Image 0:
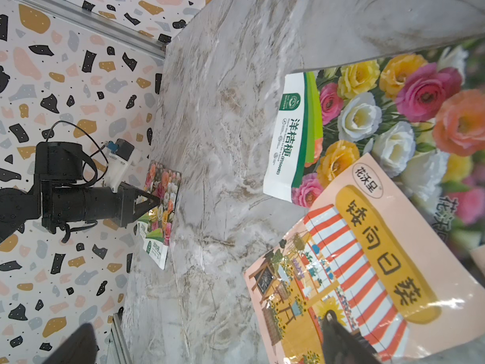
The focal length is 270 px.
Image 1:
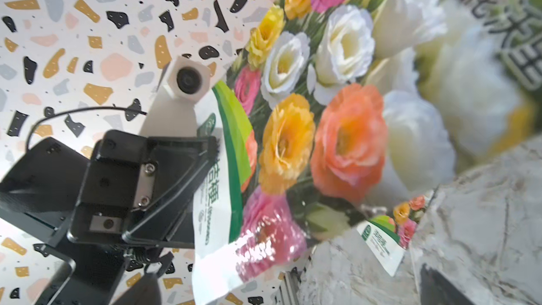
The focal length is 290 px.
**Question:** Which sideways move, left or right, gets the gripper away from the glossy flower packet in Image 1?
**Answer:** Left.

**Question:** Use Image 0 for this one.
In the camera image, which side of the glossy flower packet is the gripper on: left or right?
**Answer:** Left.

